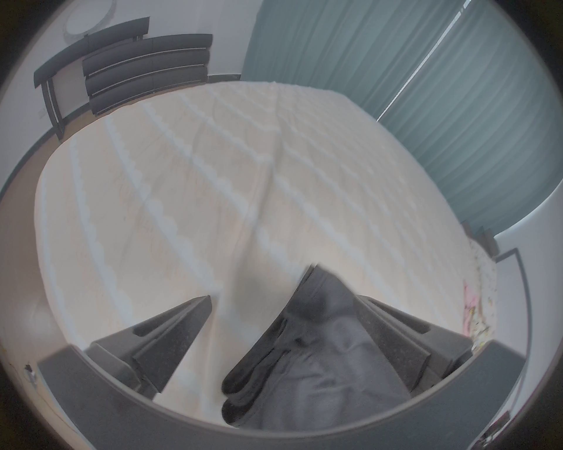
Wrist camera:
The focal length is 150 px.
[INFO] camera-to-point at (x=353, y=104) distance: 76.3 cm
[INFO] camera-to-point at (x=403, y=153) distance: 65.0 cm
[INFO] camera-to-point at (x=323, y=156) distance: 28.1 cm
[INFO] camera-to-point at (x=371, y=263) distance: 20.4 cm
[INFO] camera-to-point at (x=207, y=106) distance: 24.4 cm
